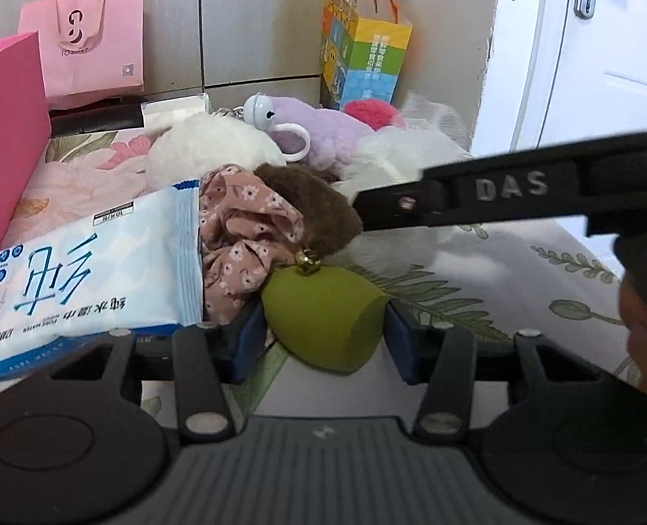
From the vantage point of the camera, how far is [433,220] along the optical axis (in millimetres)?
113

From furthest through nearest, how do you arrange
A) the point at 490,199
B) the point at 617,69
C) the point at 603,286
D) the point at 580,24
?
the point at 617,69 → the point at 580,24 → the point at 603,286 → the point at 490,199

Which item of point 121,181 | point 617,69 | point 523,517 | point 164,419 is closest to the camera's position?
point 523,517

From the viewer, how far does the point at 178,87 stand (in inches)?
37.15

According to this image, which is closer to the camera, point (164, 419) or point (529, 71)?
point (164, 419)

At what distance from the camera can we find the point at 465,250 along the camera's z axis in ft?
0.761

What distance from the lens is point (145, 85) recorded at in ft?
2.950

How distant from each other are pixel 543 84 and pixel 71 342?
2.303 ft

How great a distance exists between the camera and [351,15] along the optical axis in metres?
0.639

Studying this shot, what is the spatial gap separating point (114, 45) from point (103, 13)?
0.090 meters

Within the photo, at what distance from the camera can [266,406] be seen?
148 mm

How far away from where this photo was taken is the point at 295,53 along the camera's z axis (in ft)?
3.380

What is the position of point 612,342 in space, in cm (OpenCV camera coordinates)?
(15.9, 4.9, 17.6)

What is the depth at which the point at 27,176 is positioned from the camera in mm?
253

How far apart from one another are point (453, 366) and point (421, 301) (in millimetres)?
115

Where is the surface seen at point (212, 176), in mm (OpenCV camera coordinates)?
(-50, -38, 172)

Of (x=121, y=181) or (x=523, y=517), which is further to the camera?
(x=121, y=181)

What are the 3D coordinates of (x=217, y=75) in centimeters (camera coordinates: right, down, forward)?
(-29.0, -50.1, 97.3)

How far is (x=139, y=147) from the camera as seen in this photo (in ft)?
1.021

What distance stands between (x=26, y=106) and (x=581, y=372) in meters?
0.388

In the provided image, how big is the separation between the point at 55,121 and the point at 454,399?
0.946 meters

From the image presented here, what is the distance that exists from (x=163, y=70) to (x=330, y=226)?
97.6cm

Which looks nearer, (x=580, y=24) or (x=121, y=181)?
(x=121, y=181)
